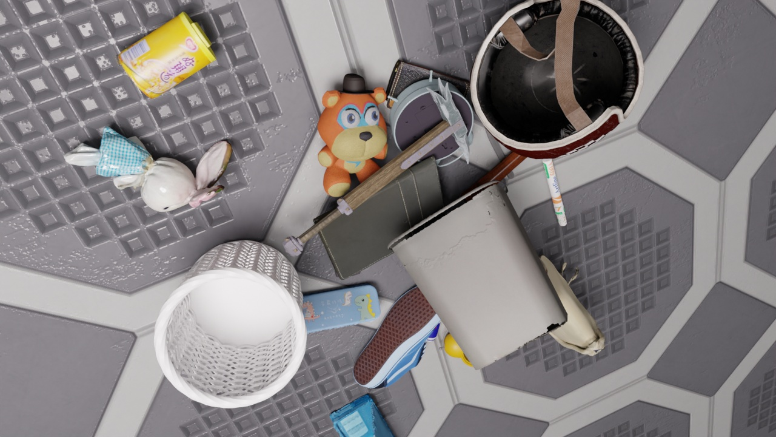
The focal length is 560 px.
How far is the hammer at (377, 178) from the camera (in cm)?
79.9
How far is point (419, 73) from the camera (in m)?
0.84
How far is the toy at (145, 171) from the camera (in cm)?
74.7
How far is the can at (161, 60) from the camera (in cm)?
70.0
